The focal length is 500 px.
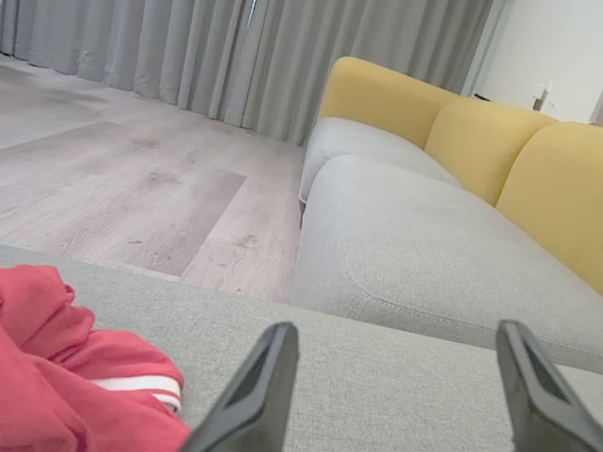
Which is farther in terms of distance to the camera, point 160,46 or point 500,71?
point 160,46

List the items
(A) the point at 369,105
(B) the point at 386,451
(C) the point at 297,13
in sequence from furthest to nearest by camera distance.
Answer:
(C) the point at 297,13, (A) the point at 369,105, (B) the point at 386,451

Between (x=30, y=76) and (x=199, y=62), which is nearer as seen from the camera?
(x=30, y=76)

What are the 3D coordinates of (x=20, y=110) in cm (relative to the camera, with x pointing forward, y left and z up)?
(236.1, 114.4, 46.4)

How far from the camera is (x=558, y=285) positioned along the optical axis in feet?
2.65

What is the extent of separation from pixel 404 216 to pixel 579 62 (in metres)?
1.54

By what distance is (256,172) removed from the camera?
8.259 ft

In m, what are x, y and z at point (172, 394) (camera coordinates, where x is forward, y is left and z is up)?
(0.254, 0.064, -0.084)

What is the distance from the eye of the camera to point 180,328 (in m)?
0.35

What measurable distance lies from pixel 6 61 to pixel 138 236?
254.3 cm

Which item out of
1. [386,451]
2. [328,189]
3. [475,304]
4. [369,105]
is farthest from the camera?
[369,105]

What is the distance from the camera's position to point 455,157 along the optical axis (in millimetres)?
2161

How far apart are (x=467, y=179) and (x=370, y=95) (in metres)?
1.02

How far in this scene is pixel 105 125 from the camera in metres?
2.55

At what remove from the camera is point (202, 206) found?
1.82 metres

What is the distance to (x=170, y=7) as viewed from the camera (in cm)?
350.6

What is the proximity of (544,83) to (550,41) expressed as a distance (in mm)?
229

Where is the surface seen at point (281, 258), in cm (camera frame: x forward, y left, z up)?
(153.1, 5.5, -9.9)

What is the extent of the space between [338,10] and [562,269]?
291.3cm

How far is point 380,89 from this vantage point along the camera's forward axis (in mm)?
2762

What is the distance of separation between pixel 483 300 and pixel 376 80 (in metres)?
2.28

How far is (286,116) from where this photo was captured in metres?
3.64

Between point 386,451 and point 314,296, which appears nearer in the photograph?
point 386,451
